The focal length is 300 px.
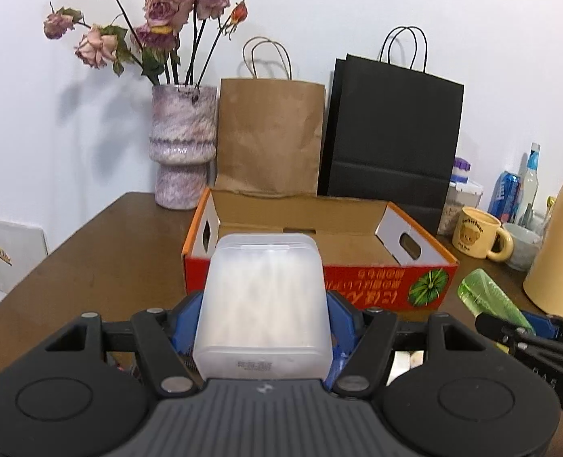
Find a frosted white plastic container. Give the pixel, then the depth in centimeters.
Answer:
(264, 296), 12.0 centimeters

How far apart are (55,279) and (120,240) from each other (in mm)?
133

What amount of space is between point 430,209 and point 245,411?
0.595m

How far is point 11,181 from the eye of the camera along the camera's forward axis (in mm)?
629

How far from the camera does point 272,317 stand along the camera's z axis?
0.112 metres

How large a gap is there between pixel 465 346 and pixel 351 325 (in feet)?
0.138

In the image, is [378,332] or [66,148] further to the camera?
[66,148]

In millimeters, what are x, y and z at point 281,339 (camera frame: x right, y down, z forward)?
(0, 40, 104)

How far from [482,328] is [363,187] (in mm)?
385

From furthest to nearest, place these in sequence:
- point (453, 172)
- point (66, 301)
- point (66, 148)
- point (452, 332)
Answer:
point (66, 148) > point (453, 172) > point (66, 301) > point (452, 332)

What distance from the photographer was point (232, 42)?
0.527 m

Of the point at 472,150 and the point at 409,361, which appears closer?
the point at 409,361

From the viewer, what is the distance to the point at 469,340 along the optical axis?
7.7 centimetres

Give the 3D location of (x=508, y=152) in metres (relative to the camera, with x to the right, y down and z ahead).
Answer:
(0.610, -0.197, 0.620)

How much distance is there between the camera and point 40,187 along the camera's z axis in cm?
64.3

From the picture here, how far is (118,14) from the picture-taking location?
48.0cm

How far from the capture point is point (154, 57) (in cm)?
43.7

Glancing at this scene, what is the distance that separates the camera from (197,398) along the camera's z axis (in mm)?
54
